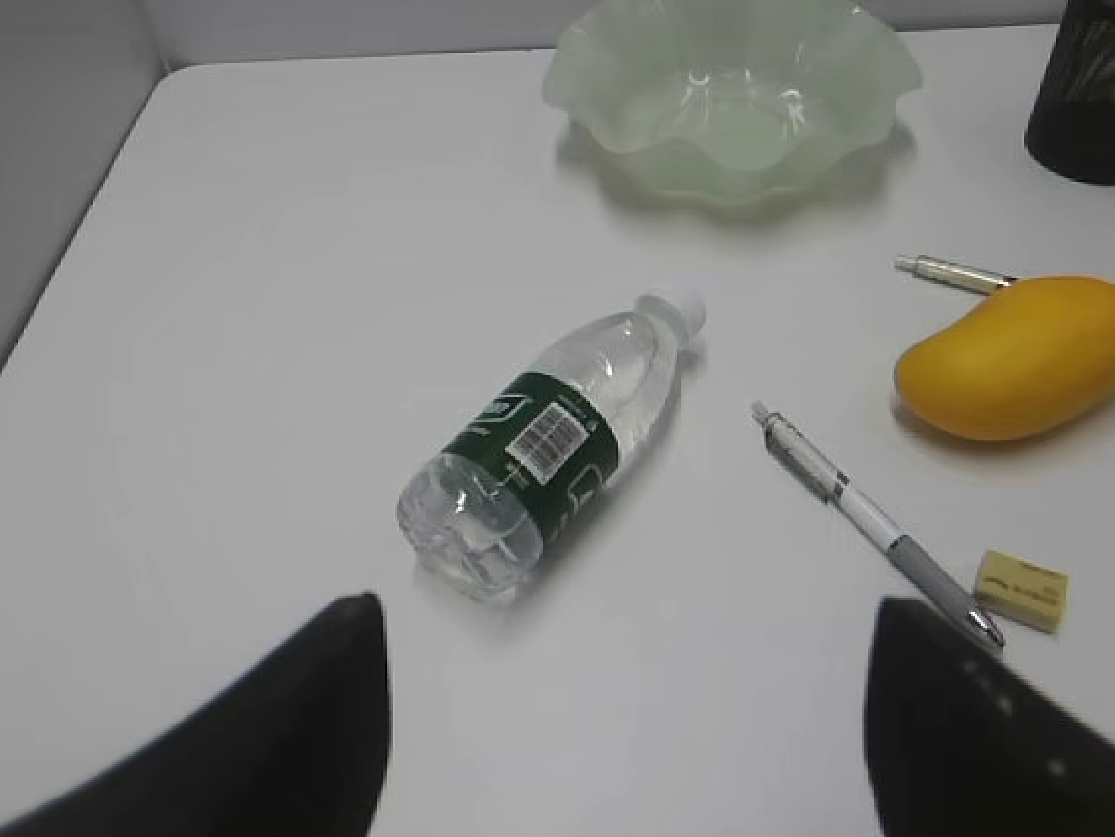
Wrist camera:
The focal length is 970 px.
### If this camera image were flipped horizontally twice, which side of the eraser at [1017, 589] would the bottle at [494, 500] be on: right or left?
left

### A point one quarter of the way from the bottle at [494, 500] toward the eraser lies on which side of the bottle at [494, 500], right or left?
right

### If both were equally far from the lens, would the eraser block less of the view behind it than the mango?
yes

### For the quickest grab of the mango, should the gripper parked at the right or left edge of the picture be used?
right

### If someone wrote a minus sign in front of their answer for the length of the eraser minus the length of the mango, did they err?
no

